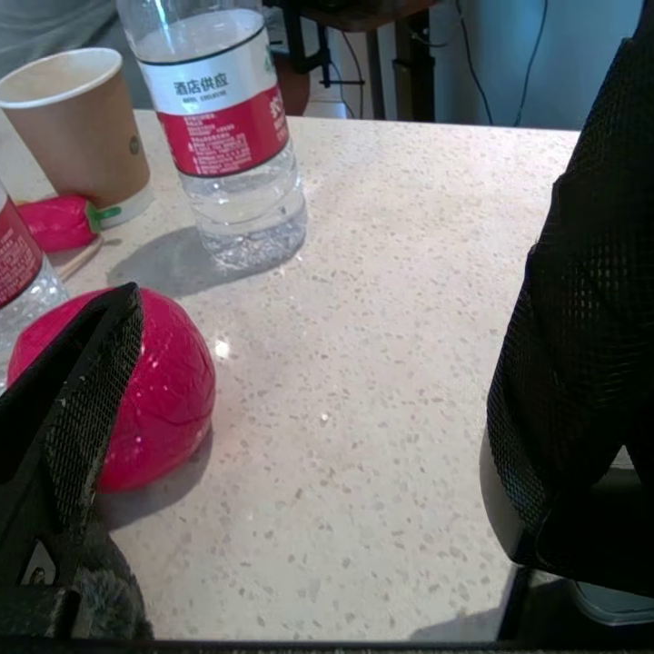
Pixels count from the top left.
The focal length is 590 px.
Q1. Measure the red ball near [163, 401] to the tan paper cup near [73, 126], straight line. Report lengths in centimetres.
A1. About 21.9 cm.

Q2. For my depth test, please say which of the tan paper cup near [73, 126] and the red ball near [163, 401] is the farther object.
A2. The tan paper cup.

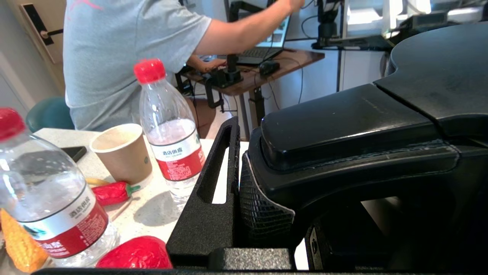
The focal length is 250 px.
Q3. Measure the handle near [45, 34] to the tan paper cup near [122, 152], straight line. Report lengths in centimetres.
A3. About 180.2 cm.

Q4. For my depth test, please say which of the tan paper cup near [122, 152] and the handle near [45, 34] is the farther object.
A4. The handle.

